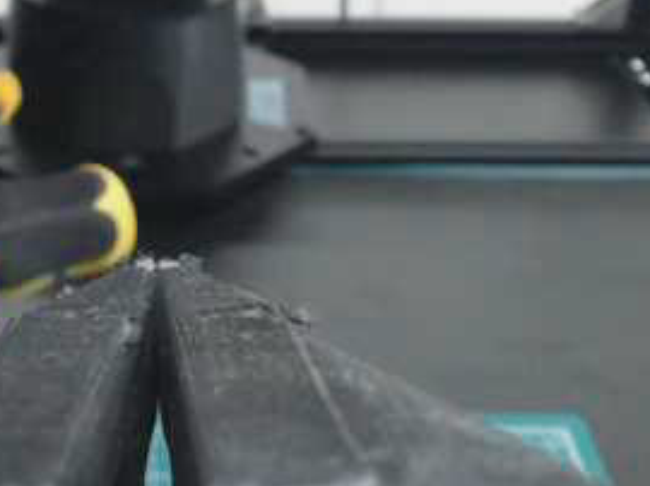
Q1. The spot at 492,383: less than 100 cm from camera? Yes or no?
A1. Yes

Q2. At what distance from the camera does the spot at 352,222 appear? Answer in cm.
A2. Close to 77.8 cm.

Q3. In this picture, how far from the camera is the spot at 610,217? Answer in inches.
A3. Roughly 31.6 in.

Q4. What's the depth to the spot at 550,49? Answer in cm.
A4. It's roughly 97.5 cm from the lens.

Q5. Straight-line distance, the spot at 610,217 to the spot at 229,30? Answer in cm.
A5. approx 21.8 cm

